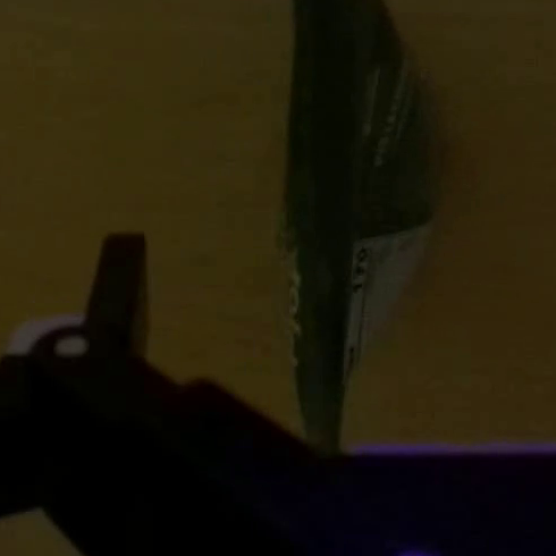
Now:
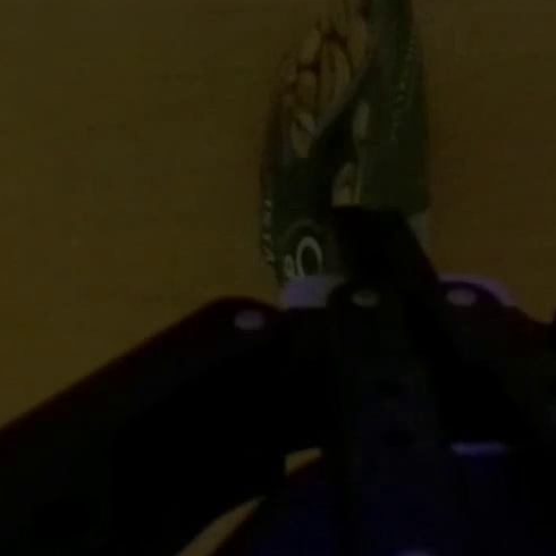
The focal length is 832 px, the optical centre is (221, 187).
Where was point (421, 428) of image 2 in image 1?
on the gripper
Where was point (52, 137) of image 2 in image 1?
[100, 117]
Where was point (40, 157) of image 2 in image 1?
[88, 133]
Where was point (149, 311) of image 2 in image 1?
[173, 284]
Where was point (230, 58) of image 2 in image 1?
[268, 58]
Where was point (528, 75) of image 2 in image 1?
[549, 99]
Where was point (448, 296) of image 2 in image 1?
on the gripper
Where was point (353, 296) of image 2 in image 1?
on the gripper
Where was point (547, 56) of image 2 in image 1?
out of view
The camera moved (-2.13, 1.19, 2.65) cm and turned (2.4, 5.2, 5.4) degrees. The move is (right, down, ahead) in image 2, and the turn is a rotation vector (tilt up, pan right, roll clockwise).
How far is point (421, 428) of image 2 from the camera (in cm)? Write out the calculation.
Match in image 1: it moves with the camera, so can't triangulate
Estimated depth ~ 9.1 cm
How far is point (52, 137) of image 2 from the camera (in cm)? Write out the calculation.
Match in image 1: (100, 117)
Lens distortion: small
Corrected for the turn = (100, 117) rotated by (-2.4, -5.2, -5.4) degrees = (18, 166)
Shift in x = 18 - 52 = -34 px
Pixels from centre = 18 - 221 = -203 px
Depth = (focal length * move right - pixels from centre * move ahead) / shift = (832 * (-2.13) - (-203) * 2.65) / (-34) = (-1772.16 - (-537.95)) / (-34) = -1234.21 / (-34) = 36.3 cm
